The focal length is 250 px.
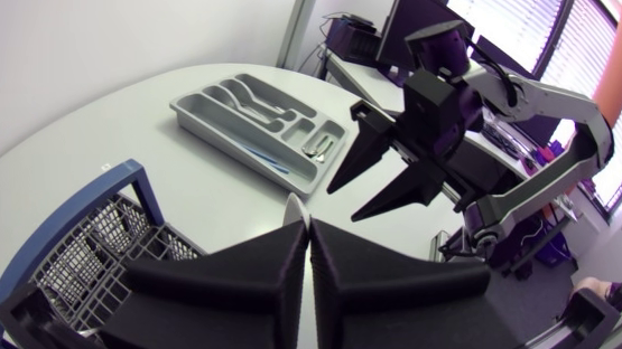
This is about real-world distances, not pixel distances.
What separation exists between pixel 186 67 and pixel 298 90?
39.8 cm

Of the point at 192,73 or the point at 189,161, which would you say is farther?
the point at 192,73

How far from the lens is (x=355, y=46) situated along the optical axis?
4.046 feet

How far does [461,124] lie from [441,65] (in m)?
0.07

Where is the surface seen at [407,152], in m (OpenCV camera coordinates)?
(0.096, -0.021, 0.241)

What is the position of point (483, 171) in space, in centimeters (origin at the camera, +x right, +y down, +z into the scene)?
(167.5, 0.0, 206.0)

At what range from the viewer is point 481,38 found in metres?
1.18

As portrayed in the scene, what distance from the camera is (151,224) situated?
0.726ft

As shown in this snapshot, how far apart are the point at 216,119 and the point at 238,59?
24.06 inches

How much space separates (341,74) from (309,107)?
71.9cm

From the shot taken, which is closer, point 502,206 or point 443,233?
point 502,206

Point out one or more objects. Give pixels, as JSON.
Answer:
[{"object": "spoon", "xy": [294, 209]}]

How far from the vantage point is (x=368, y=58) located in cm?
132.1

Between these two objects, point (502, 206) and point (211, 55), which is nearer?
point (502, 206)

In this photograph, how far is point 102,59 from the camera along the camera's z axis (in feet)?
1.46

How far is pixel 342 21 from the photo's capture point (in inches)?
47.52

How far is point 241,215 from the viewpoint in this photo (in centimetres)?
41.2

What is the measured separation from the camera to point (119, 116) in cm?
46.9
